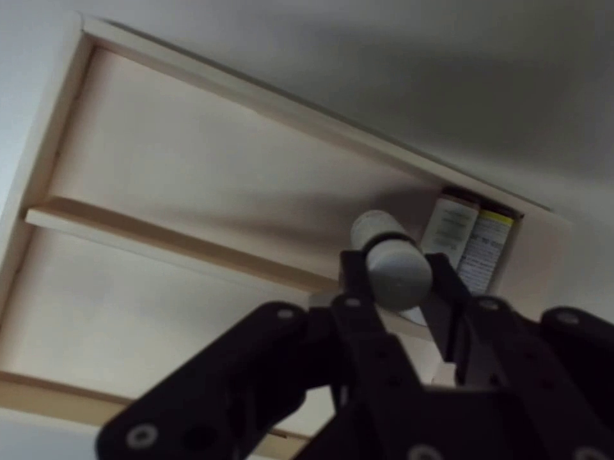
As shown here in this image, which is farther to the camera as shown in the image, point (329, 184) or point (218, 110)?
point (329, 184)

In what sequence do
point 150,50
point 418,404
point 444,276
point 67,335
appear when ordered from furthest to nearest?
point 67,335
point 150,50
point 444,276
point 418,404

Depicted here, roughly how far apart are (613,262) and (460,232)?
0.140 meters

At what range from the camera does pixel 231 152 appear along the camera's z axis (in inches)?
9.55

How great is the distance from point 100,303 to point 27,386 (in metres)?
0.053

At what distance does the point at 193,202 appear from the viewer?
24.2cm

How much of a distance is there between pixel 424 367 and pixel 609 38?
0.776 feet

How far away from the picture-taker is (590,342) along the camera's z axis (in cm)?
11.1

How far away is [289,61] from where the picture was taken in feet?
0.803

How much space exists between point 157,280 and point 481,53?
22.3 centimetres

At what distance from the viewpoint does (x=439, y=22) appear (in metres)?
0.263

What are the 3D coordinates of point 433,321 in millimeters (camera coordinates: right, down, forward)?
(42, 30, 154)

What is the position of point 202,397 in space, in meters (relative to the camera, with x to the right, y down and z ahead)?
(-0.020, 0.032, 0.090)

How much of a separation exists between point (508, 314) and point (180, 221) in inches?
6.67

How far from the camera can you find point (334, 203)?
26.1 cm

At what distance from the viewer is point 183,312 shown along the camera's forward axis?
0.249 metres

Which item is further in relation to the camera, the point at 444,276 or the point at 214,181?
the point at 214,181

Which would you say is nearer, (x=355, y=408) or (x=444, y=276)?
(x=355, y=408)

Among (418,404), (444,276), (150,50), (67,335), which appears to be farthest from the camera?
(67,335)

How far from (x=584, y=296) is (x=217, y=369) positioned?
0.989 feet

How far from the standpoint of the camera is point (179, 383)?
0.094 meters

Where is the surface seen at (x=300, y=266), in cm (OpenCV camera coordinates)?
(-0.4, 2.1, 26.2)

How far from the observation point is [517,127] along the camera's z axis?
0.285 m
